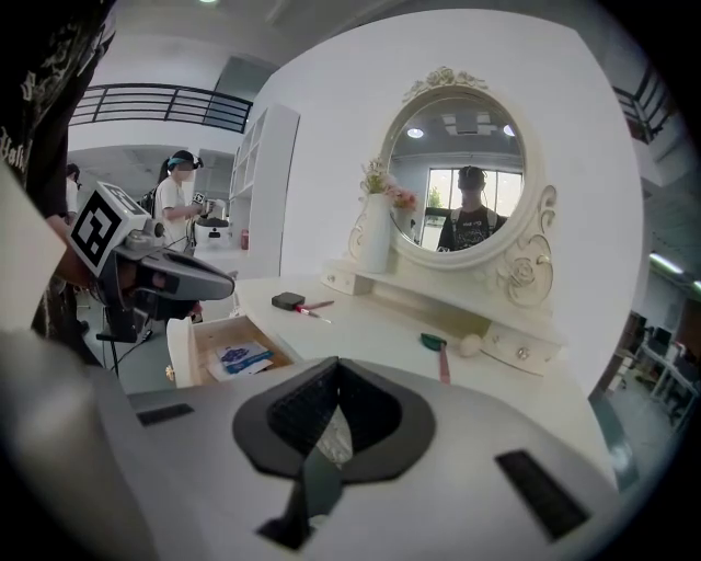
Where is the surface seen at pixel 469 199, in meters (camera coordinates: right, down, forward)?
(0.371, -0.233, 0.382)

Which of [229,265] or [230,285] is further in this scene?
[229,265]

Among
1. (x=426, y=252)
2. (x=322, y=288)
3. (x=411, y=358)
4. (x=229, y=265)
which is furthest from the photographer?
(x=229, y=265)

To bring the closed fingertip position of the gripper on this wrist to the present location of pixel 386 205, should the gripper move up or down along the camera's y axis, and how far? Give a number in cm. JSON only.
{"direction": "up", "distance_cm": 27.5}

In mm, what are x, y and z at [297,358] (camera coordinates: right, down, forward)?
(-71, 127, 247)

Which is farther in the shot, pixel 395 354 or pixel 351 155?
pixel 351 155

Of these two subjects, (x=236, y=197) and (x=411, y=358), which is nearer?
(x=411, y=358)

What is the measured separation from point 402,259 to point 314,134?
958mm

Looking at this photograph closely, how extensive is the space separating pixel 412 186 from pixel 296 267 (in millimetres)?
814

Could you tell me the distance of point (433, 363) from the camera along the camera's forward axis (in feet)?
0.836

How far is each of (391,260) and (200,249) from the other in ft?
5.138

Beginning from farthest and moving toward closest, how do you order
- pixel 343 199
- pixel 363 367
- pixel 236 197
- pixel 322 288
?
pixel 236 197 → pixel 343 199 → pixel 322 288 → pixel 363 367

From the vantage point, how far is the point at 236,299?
3.286 feet

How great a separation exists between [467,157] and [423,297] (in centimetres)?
46.0

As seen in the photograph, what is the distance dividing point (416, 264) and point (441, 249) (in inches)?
3.55

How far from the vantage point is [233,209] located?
4.628 ft

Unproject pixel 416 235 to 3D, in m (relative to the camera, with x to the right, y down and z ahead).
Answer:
(0.247, -0.148, 0.504)

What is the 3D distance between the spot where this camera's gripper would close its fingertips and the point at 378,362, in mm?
183

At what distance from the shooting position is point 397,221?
1.799 ft

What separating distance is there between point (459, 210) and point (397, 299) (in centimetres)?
34.3

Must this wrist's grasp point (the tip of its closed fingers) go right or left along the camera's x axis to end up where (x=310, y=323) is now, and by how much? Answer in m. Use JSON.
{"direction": "left", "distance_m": 0.060}

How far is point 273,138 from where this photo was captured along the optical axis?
0.886 meters

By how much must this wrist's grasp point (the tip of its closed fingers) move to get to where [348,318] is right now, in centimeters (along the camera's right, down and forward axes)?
(2.5, 3.9, 28.4)

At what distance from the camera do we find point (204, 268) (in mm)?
164

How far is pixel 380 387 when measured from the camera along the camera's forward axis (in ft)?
0.234

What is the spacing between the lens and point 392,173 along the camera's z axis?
0.533 m

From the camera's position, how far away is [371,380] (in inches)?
3.05
